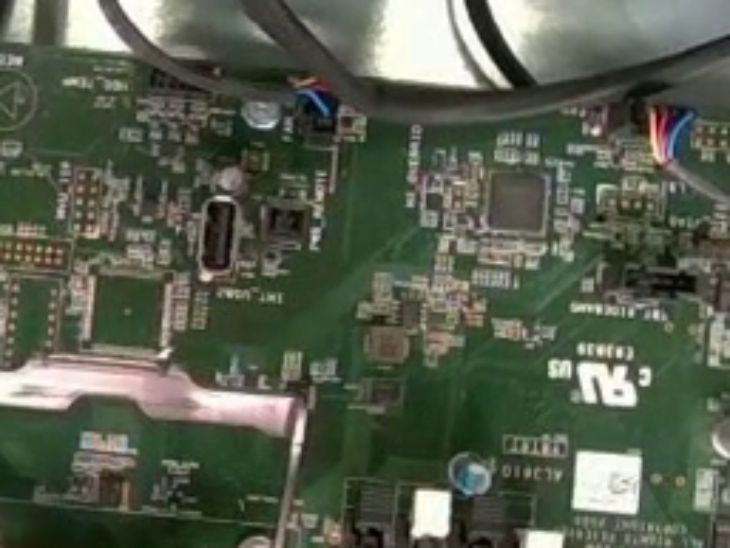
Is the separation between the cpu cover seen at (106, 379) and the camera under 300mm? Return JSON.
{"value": true}
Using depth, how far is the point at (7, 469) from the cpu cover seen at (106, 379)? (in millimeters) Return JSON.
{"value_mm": 26}
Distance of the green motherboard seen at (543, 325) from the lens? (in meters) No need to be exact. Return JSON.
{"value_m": 0.23}
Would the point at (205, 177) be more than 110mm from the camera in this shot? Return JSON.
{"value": true}
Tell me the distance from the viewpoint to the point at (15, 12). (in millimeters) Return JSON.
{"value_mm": 231}
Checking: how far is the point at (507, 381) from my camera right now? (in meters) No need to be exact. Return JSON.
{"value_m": 0.22}
